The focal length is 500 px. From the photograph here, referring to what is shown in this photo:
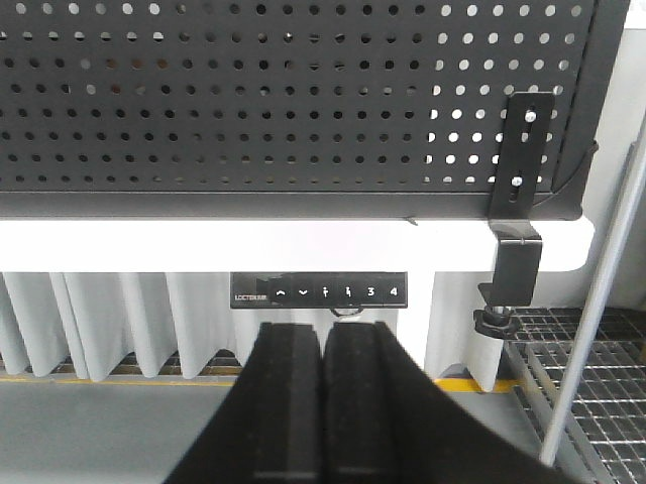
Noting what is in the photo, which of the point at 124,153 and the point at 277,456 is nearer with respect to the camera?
the point at 277,456

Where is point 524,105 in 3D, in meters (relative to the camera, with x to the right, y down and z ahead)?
(0.134, -0.080, 0.334)

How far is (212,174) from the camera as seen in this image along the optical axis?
36.2 cm

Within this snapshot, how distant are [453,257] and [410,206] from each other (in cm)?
4.9

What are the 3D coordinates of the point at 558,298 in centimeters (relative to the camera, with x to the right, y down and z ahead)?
(68.7, 21.2, 146.4)

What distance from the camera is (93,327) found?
4.158 feet

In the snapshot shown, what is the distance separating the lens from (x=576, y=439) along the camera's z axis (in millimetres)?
1017

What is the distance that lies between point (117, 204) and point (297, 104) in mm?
154

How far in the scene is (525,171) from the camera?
35.5 cm

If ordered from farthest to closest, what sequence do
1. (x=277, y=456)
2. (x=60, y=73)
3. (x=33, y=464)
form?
(x=33, y=464) → (x=60, y=73) → (x=277, y=456)

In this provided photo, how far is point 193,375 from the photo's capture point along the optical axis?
135.4cm

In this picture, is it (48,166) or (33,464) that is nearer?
(48,166)

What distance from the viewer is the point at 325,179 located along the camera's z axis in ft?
1.192

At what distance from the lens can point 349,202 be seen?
0.371 m

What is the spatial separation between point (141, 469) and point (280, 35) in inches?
44.51

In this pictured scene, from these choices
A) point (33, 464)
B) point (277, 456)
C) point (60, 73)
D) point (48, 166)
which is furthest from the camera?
point (33, 464)

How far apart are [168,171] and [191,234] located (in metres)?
0.048

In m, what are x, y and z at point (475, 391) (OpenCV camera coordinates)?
(0.415, 0.448, 1.360)

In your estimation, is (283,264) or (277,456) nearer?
(277,456)

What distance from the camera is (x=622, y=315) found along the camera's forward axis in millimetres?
1416

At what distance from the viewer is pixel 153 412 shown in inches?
50.51

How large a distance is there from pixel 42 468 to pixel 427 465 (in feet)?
4.459

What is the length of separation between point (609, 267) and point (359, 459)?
30.18 inches
